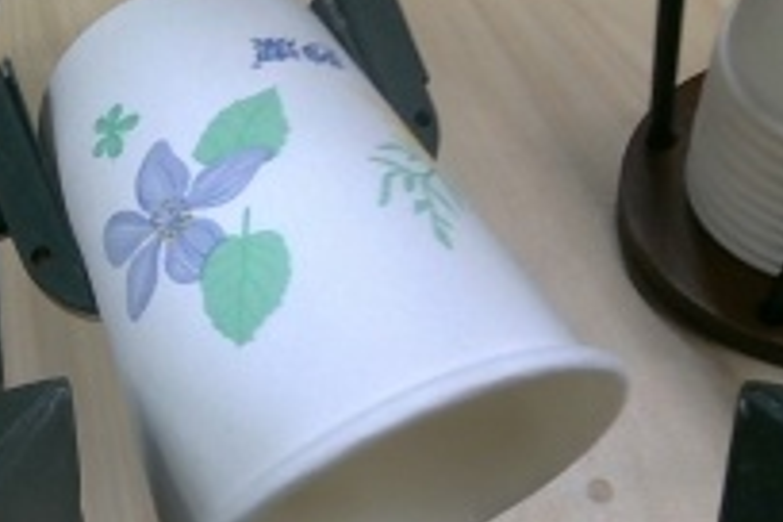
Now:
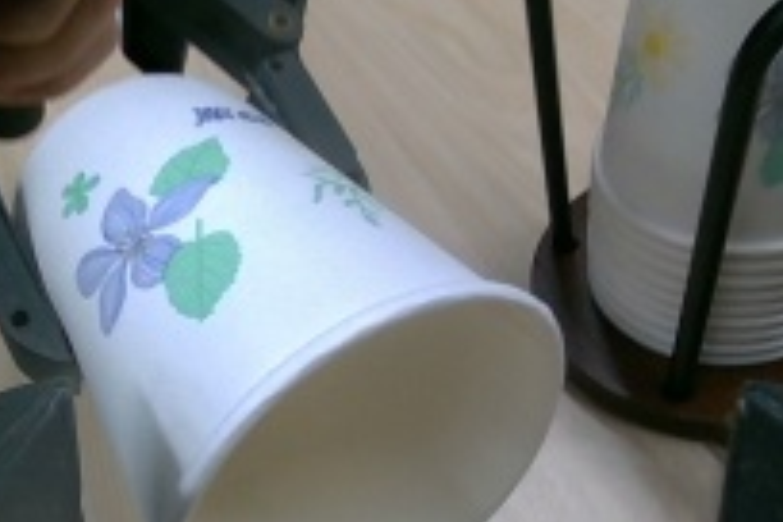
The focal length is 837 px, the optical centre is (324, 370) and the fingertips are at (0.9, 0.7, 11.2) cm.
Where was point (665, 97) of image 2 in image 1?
out of view
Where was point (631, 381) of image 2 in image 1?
[724, 299]
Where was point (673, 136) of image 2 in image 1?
out of view
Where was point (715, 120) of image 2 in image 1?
out of view
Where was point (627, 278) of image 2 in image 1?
[738, 185]
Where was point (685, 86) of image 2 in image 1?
out of view
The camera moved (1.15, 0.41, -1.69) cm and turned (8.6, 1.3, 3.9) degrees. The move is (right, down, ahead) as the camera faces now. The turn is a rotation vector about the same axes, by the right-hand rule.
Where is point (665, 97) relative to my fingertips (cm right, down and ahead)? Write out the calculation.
Match in image 1: out of view, so can't triangulate
Depth by eye ≈ 18.1 cm
Right of the camera = (x − centre x) × depth / focal length = (665 − 324) × 18.1 / 837 = 7.4 cm
Down from the camera = (y − centre y) × depth / focal length = (97 − 370) × 18.1 / 837 = -5.9 cm
From the fingertips = (right, down, depth) − fingertips = (7.4, -5.9, 18.1) − (0.9, 0.7, 11.2) = (6.5, -6.6, 6.9) cm
Between the fingers? no
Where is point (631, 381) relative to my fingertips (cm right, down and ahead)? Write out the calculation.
Match in image 1: (724, 299)
Lens distortion: small
Corrected for the turn = (724, 299) rotated by (-8.6, -1.3, -3.9) degrees = (698, 399)
Parallax in x = 698 − 631 = 67 px
Pixels from centre = 698 − 324 = 374 px
Depth = (focal length × move right − pixels from centre × move ahead) / parallax = (837 × 1.15 − 374 × (-1.69)) / 67 = (962.55 − (-632.06)) / 67 = 1594.61 / 67 = 23.8 cm
Right of the camera = (x − centre x) × depth / focal length = (631 − 324) × 23.8 / 837 = 8.7 cm
Down from the camera = (y − centre y) × depth / focal length = (381 − 370) × 23.8 / 837 = 0.3 cm
From the fingertips = (right, down, depth) − fingertips = (8.7, 0.3, 23.8) − (0.9, 0.7, 11.2) = (7.8, -0.4, 12.6) cm
Between the fingers? no
